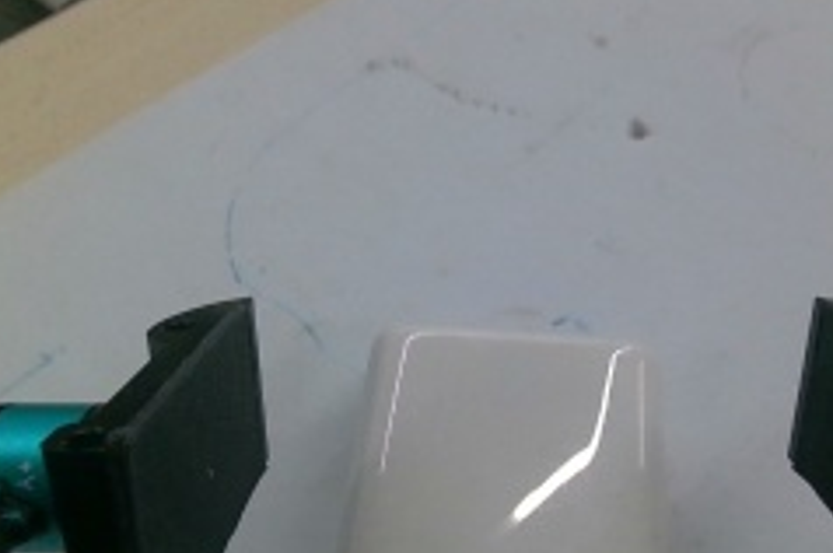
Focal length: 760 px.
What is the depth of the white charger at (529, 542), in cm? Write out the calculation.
Actual size ≈ 4.6 cm
Edge pixels: (344, 542), (666, 542)
Size in pixels = 666 - 344 = 322 px
Distance = focal length × actual size / size in pixels = 760 × 4.6 / 322 = 10.9 cm
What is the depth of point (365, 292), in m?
0.159
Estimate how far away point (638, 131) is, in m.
0.184
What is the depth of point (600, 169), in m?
0.177
